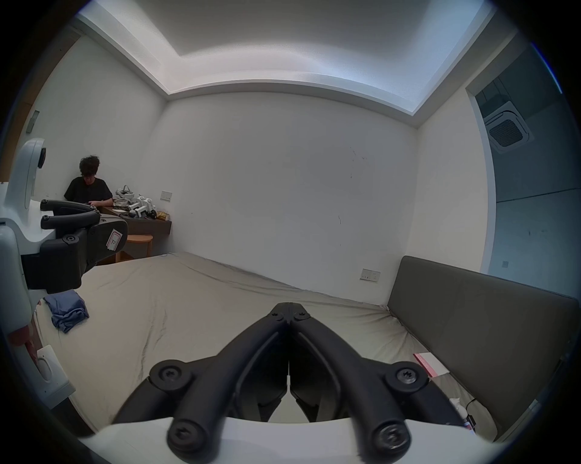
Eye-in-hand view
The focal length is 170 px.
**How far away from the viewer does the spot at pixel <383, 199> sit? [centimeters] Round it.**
Somewhere near 133 centimeters.

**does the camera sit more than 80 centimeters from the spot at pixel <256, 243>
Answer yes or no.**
Yes.

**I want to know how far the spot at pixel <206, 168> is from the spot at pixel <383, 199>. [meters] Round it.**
Somewhere around 1.68 meters.

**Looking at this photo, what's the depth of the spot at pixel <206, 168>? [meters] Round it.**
I'd estimate 1.49 meters.

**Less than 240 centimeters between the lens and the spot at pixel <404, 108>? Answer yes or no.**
Yes.

